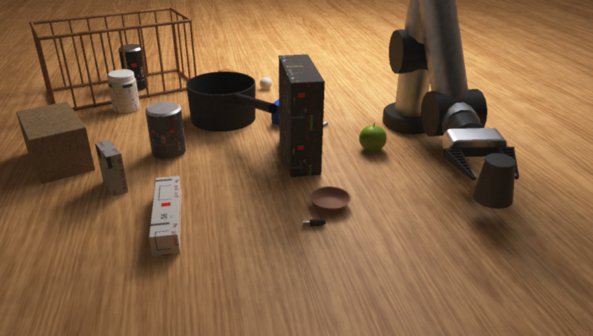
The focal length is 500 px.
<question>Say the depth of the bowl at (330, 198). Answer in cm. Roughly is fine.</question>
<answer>95</answer>
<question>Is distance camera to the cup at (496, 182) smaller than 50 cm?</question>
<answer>Nope.</answer>
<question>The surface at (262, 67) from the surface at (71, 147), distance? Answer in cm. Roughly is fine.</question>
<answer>78</answer>
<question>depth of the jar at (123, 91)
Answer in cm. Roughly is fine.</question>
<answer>126</answer>
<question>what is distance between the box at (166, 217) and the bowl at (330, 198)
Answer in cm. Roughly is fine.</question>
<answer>31</answer>
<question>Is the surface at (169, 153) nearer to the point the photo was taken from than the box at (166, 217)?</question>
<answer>Nope.</answer>
